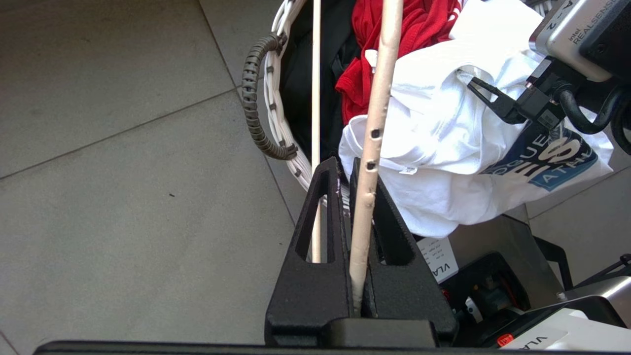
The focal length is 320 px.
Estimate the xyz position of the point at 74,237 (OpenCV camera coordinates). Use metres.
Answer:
(-0.468, 0.105, 0.616)

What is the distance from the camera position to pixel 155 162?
24.77 inches

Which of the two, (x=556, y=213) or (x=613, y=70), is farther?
(x=556, y=213)

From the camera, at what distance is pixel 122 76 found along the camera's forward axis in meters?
0.589

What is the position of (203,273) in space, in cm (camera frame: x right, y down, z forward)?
(-24.5, 19.6, 69.1)

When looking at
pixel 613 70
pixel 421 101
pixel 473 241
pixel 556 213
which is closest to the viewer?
pixel 613 70

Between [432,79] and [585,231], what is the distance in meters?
0.980

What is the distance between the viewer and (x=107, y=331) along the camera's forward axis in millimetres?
658

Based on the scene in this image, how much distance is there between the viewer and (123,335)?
2.166 ft

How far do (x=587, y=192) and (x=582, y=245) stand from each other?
16.1 cm

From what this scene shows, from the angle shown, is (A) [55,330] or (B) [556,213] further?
(B) [556,213]

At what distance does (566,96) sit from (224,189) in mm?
586

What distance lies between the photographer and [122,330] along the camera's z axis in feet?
2.184

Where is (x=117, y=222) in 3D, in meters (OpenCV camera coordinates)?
(-0.394, 0.078, 0.631)

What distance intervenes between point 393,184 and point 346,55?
154 millimetres

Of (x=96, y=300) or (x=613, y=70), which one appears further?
(x=96, y=300)

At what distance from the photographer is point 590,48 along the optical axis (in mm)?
194

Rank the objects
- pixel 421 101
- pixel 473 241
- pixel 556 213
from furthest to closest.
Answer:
pixel 556 213 → pixel 473 241 → pixel 421 101

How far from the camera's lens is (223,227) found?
26.96 inches

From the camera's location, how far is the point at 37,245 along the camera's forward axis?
0.602m

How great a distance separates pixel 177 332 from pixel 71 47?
0.593 meters

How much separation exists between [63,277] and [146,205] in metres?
0.209

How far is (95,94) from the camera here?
22.96 inches
